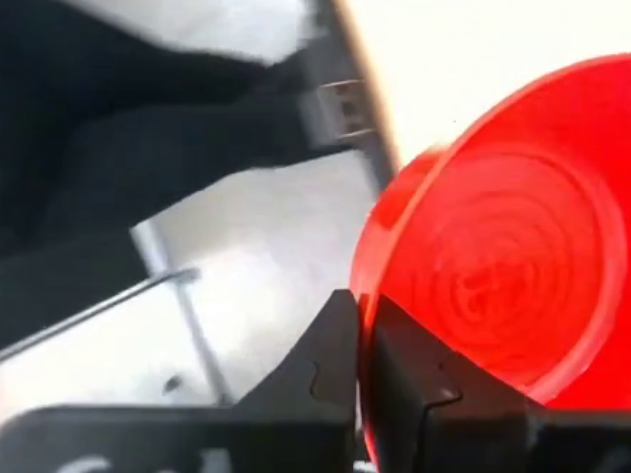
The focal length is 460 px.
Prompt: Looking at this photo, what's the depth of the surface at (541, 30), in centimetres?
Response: ~31.5 cm

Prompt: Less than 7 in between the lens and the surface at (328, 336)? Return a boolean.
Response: true

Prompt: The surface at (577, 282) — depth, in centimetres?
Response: ~15.3 cm

